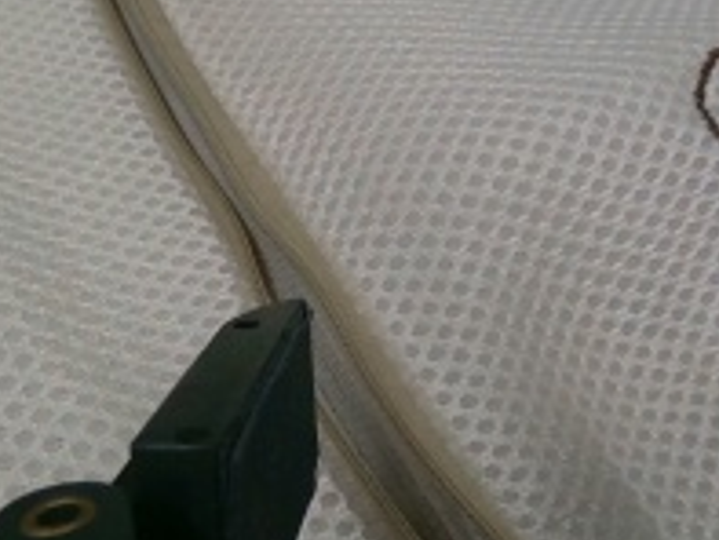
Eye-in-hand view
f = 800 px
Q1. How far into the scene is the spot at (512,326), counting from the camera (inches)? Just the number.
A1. 5.4

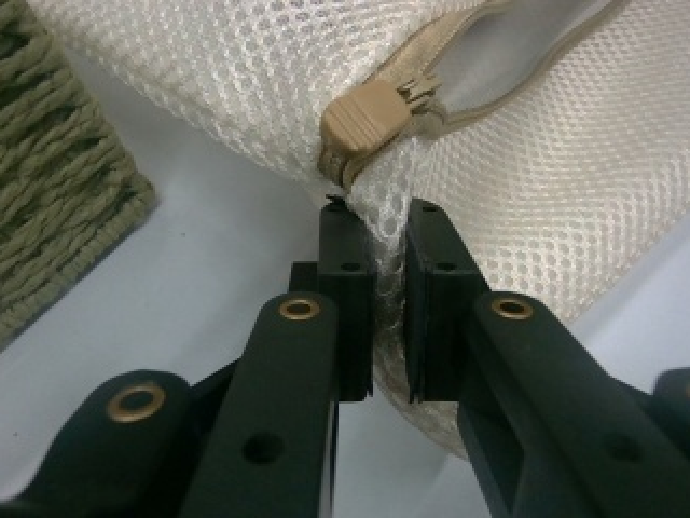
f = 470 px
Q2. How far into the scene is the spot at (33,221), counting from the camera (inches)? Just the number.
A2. 4.7

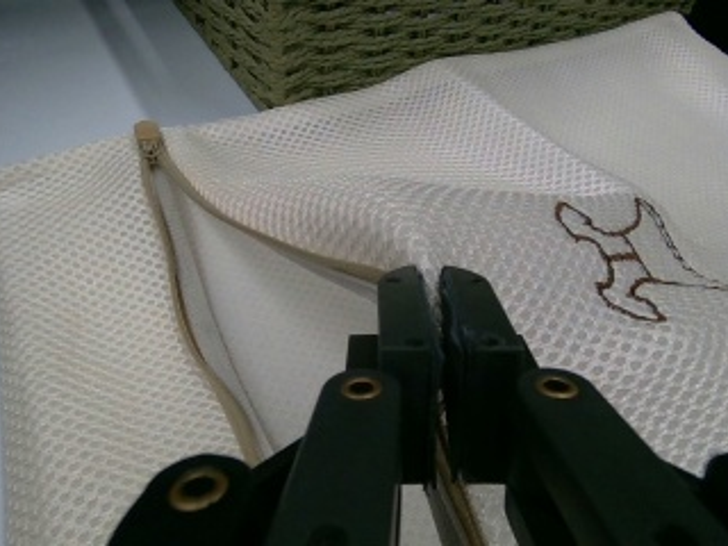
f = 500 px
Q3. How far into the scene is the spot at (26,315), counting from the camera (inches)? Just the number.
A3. 7.5

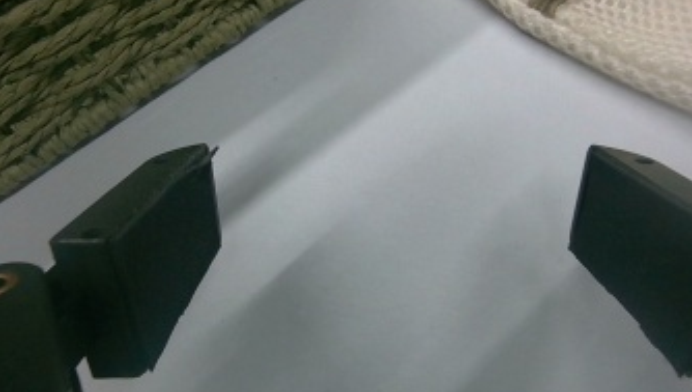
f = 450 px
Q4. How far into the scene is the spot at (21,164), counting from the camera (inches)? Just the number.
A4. 5.2

